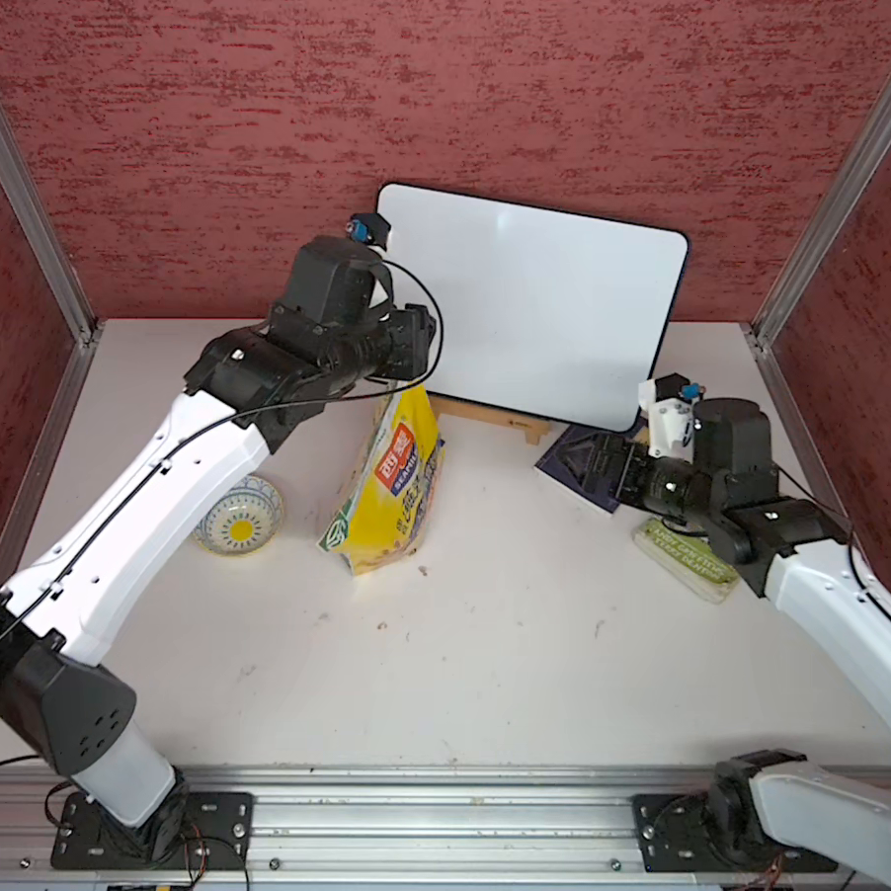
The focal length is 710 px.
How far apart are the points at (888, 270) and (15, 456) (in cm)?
126.9
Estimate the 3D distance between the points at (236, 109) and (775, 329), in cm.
96.3
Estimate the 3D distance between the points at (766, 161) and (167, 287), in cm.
94.9
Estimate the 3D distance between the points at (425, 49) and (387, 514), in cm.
57.7
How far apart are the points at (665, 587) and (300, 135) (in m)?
0.783
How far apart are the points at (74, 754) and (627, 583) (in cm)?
71.1
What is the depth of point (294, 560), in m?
0.954
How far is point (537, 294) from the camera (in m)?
0.959
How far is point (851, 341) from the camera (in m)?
1.055
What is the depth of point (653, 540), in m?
0.946
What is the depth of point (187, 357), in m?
1.195
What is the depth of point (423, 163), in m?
1.026
